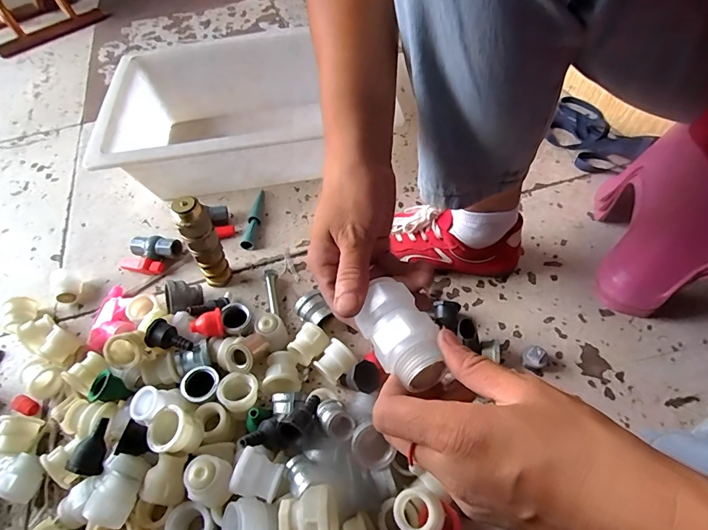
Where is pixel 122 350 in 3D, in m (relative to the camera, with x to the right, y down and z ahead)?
(-0.267, 0.099, 0.460)

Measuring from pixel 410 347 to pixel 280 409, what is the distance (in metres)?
0.248

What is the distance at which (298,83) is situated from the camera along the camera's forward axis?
2.687 ft

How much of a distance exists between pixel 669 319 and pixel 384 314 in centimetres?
45.6

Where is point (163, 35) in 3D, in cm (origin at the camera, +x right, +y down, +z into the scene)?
(-50.8, -60.8, 106.9)

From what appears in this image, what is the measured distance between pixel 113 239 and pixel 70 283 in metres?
0.103

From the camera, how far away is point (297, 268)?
23.14 inches

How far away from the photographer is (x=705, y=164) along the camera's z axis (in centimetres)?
42.7

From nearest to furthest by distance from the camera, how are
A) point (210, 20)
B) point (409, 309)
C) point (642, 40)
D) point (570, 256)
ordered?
point (409, 309), point (642, 40), point (570, 256), point (210, 20)

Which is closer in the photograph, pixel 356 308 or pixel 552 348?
pixel 356 308

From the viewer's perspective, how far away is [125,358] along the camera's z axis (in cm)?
46.2

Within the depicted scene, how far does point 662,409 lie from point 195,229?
1.798ft

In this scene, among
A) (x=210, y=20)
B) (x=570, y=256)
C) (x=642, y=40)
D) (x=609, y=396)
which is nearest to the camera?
(x=642, y=40)

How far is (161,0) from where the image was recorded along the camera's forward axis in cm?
119.9

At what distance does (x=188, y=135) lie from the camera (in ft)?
2.554

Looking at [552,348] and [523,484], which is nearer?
[523,484]

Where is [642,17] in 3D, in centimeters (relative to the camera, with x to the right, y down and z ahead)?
(17.8, -15.4, 27.0)

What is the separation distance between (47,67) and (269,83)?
62.7 cm

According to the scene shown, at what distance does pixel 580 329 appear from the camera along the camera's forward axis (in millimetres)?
525

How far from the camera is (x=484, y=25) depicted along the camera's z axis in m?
0.258

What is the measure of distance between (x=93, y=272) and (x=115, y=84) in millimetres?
325

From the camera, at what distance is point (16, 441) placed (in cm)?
42.2

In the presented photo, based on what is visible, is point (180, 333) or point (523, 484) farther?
point (180, 333)
